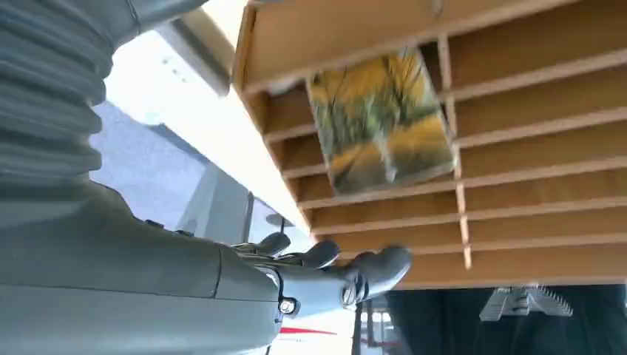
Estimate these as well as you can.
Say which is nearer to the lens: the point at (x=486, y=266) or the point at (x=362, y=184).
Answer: The point at (x=362, y=184).
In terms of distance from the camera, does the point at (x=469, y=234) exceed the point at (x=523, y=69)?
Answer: Yes.
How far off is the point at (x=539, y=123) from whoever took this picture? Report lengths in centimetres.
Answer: Approx. 14.4 cm.
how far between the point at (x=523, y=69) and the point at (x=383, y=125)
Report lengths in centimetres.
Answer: Approx. 6.2 cm.
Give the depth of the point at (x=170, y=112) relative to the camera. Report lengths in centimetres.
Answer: Approx. 24.6 cm.
